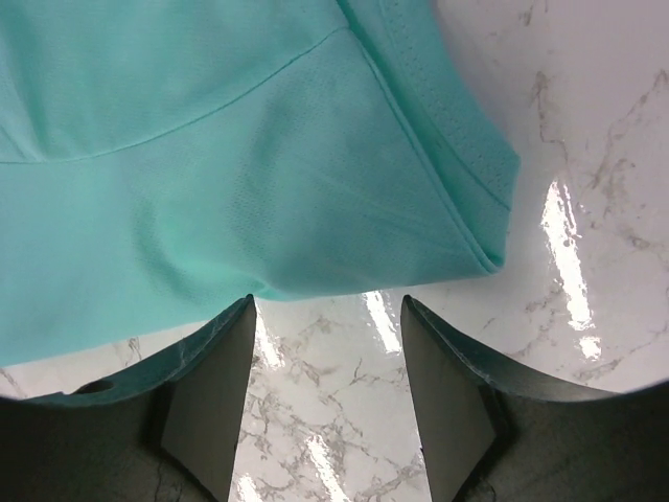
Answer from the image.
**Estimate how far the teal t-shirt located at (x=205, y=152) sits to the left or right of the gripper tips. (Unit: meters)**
left 0.049

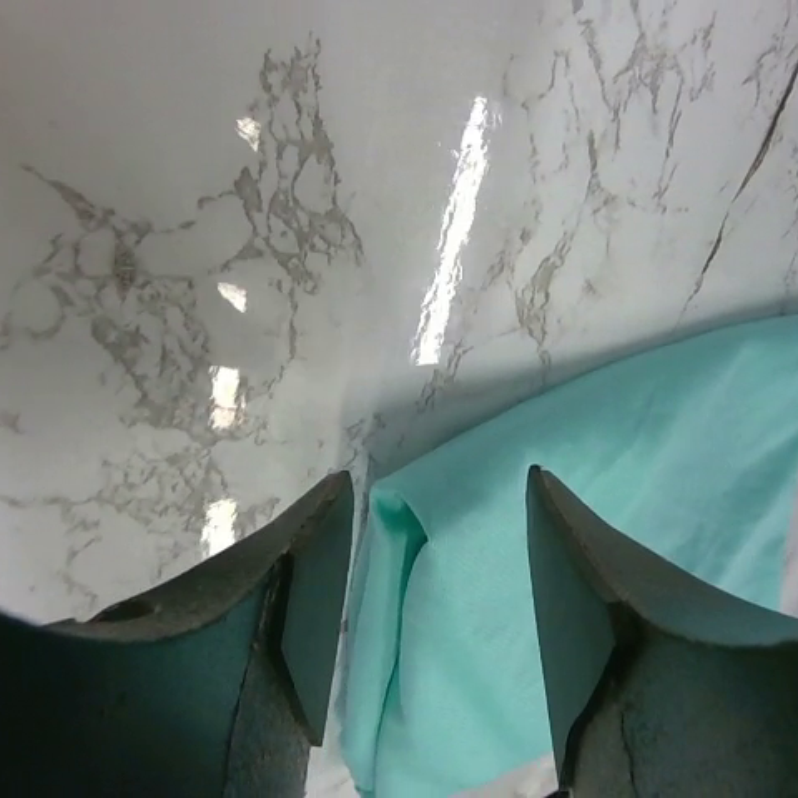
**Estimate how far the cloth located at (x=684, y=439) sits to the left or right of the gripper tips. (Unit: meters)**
right 0.090

